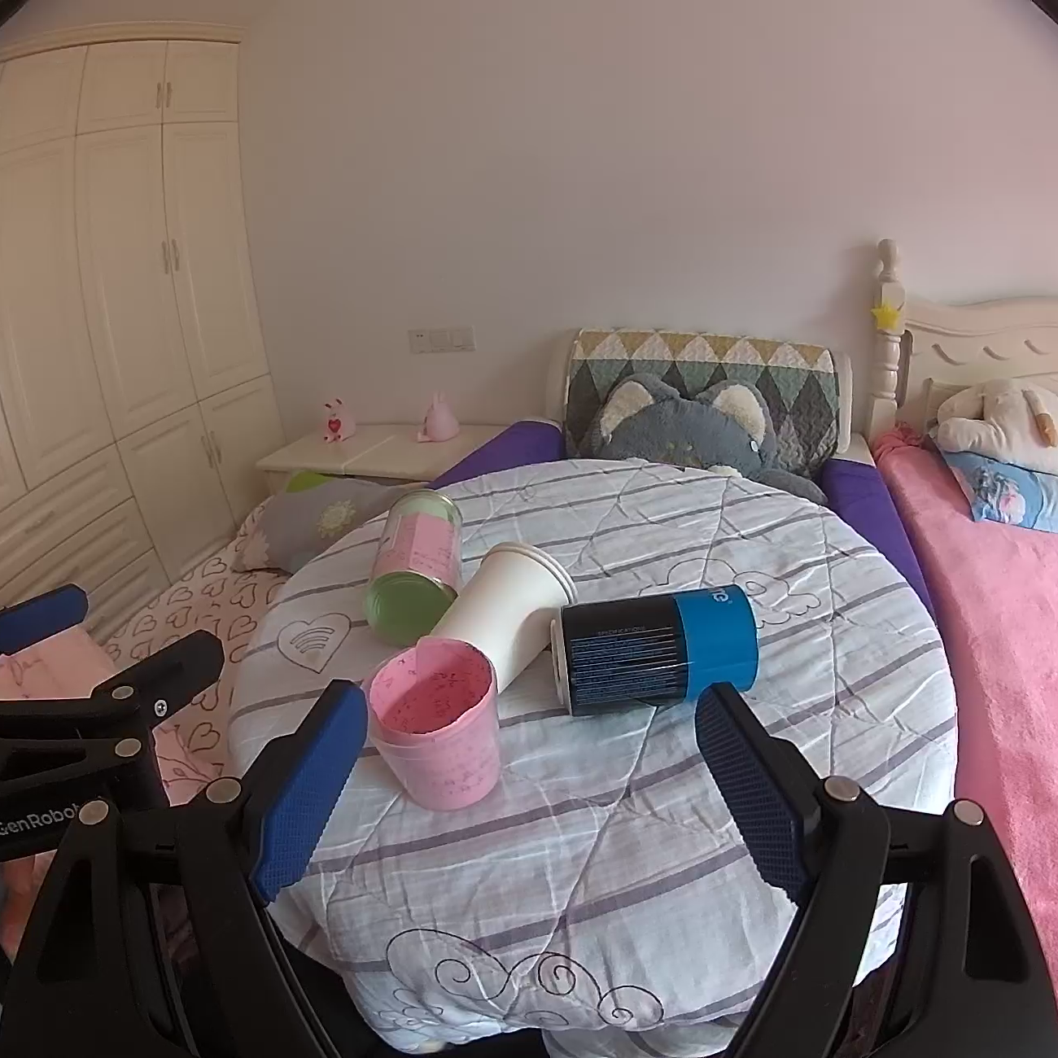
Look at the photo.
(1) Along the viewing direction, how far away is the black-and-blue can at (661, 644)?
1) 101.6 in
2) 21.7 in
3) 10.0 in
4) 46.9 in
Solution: 3
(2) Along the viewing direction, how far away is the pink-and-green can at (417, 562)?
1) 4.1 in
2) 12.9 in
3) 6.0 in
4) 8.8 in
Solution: 2
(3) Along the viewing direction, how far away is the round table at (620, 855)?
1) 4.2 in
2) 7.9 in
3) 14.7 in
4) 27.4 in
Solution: 2
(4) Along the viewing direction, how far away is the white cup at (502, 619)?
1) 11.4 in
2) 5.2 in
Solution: 1
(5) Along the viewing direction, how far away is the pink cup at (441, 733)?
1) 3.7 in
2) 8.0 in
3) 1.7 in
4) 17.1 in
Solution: 2
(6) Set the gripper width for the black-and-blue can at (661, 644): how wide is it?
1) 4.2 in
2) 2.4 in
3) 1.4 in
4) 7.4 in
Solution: 2
